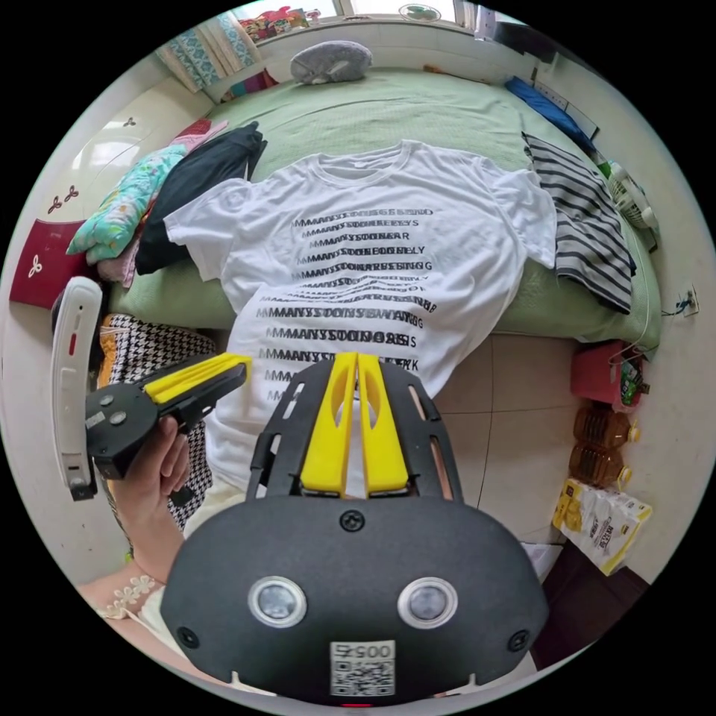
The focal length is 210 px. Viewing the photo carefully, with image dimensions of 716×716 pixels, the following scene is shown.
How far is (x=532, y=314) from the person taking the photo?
0.30 metres

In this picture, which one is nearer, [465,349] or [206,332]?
[465,349]

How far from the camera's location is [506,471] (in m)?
0.68

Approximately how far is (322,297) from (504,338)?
76.6 cm

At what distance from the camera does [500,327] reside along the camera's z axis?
1.140 ft

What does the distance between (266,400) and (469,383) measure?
2.342ft

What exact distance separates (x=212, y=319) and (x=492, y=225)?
624 millimetres

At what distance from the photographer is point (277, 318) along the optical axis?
0.27 metres

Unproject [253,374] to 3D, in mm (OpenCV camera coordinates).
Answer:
(-149, 21, 269)

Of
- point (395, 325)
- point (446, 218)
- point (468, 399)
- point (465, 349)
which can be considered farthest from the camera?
point (468, 399)

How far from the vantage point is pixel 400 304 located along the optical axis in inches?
10.07

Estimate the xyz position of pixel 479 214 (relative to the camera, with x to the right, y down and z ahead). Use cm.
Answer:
(20.9, -25.5, 27.7)

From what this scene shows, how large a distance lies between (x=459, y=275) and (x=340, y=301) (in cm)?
18.9

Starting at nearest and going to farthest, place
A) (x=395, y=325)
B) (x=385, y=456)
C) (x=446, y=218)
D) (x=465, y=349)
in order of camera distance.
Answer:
(x=385, y=456) < (x=395, y=325) < (x=446, y=218) < (x=465, y=349)

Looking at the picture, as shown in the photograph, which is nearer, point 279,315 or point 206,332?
point 279,315

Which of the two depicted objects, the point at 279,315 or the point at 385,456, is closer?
the point at 385,456

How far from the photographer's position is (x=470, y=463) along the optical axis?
0.70 meters

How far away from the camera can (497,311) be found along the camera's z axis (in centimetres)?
30.9

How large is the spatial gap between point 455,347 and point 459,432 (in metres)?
0.54

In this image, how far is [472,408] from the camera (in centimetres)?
71.7

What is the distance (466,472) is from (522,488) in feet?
1.08

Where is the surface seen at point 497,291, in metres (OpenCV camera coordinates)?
(0.226, -0.111, 0.287)

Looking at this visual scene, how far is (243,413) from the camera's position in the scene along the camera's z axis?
0.874 ft
